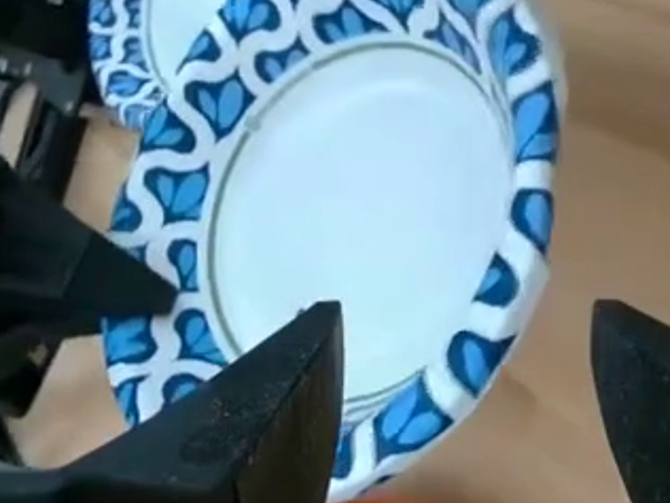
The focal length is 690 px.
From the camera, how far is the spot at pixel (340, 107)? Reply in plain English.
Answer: Judging by eye, the spot at pixel (340, 107) is 24.0 cm from the camera.
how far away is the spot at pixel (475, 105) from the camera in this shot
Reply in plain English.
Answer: The distance from the camera to the spot at pixel (475, 105) is 20.1 cm.
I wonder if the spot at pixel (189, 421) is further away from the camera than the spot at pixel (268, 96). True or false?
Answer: False
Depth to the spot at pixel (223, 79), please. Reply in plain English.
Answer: Relative to the camera, the spot at pixel (223, 79) sits at a depth of 25.4 cm.
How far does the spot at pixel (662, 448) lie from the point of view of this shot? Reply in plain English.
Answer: The spot at pixel (662, 448) has a depth from the camera of 8.1 cm.
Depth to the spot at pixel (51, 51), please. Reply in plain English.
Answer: The estimated depth of the spot at pixel (51, 51) from the camera is 57.1 cm.
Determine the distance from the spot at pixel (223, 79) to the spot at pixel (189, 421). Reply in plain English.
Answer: The estimated distance from the spot at pixel (189, 421) to the spot at pixel (223, 79) is 20.1 cm.
